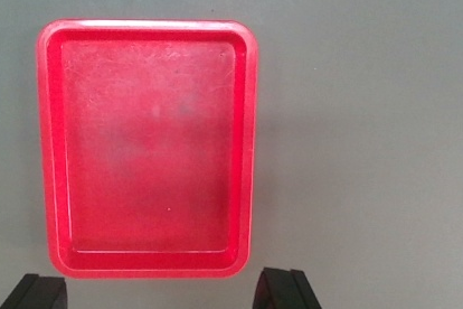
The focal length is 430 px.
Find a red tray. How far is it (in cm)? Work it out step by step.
Pixel: (148, 102)
Opposite edges: (147, 20), (147, 277)
Apparent span = 277 - 20 = 257 px
Actual span ~ 32.8 cm
Depth = focal length * actual span / apparent span = 430 * 32.8 / 257 = 54.9 cm
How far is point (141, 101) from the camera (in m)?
0.555
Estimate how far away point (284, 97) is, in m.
0.560
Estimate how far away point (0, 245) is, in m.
0.591
